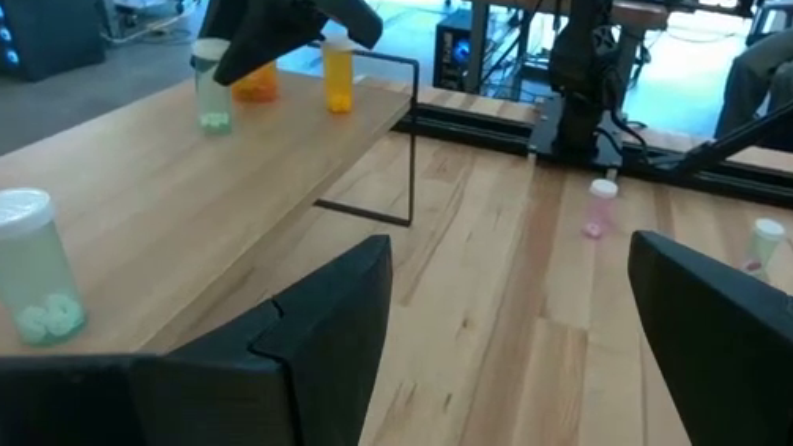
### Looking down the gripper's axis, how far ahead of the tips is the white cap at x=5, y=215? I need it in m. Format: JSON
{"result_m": 0.074}

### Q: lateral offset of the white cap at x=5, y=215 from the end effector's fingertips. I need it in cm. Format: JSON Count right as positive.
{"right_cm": -18.2}

